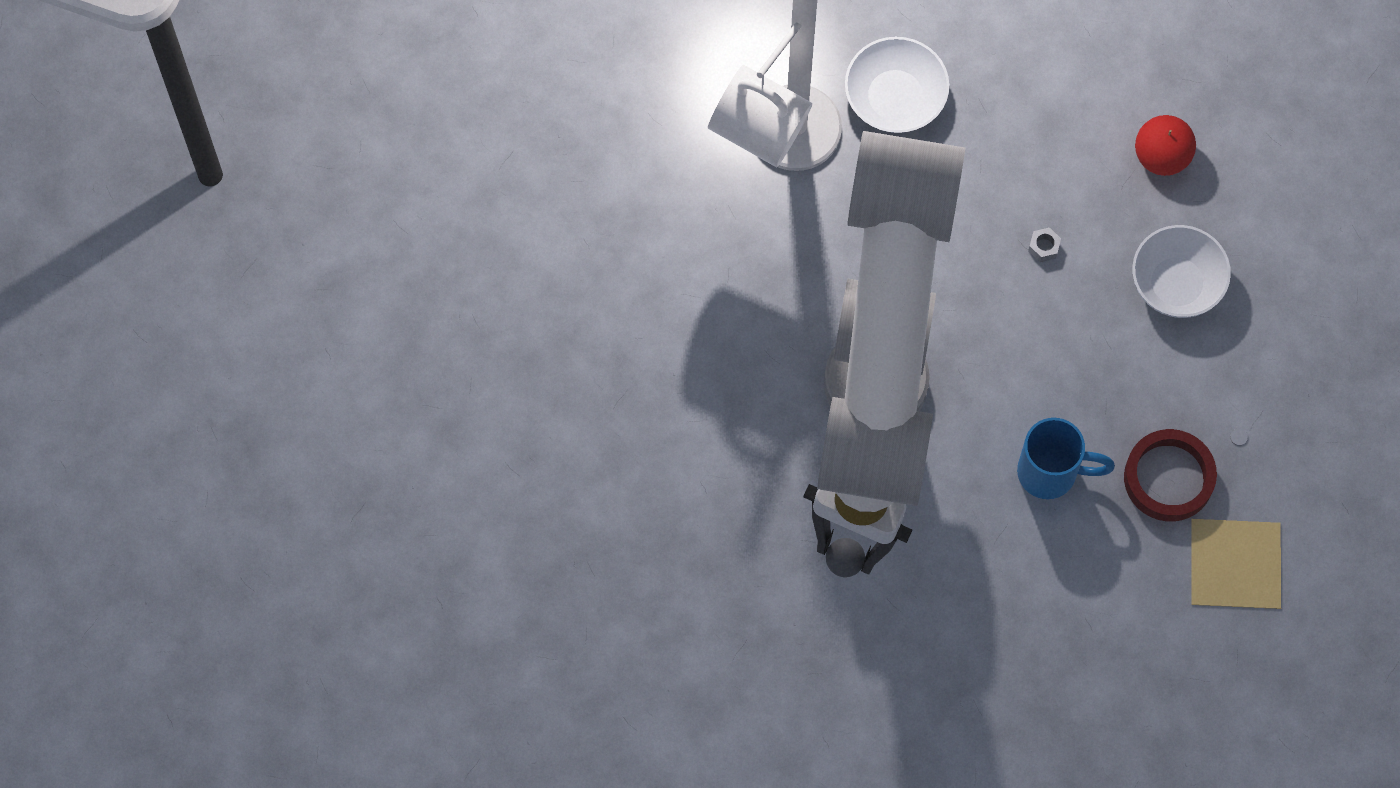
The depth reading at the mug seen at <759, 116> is 11.9 feet.
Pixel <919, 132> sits 12.8 feet from the camera.
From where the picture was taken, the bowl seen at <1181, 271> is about 12.7 feet away.
